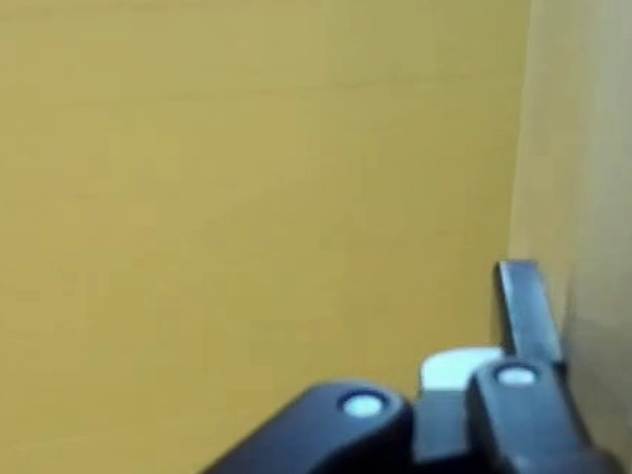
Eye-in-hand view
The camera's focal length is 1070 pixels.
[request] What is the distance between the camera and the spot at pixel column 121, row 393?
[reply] 100.3cm
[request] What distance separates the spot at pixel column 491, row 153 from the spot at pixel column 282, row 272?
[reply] 22.5cm
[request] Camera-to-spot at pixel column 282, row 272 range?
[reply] 99.5cm
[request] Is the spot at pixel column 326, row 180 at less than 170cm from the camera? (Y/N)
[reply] Y
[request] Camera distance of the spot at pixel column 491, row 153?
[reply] 100.3cm
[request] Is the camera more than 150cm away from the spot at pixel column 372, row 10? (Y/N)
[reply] N
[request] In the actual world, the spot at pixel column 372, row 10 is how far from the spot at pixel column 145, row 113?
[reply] 20.9cm
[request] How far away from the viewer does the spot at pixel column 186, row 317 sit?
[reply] 98.8cm
